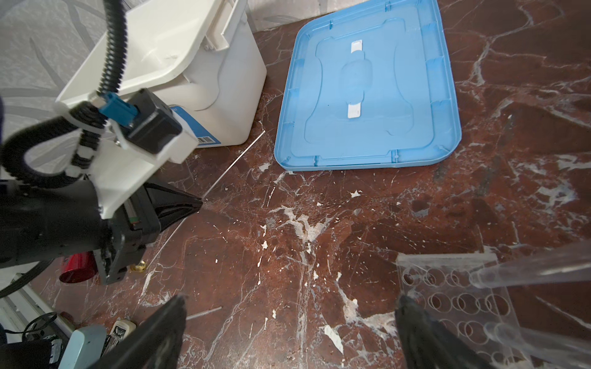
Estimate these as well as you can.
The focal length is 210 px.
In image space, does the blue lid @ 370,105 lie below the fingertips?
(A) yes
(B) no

(B) no

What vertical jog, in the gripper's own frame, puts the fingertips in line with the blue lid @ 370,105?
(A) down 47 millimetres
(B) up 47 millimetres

(B) up 47 millimetres

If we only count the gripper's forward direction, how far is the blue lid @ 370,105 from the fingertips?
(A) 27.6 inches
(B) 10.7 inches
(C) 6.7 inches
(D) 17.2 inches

(B) 10.7 inches

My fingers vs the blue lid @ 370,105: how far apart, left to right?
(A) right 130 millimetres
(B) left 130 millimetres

(A) right 130 millimetres

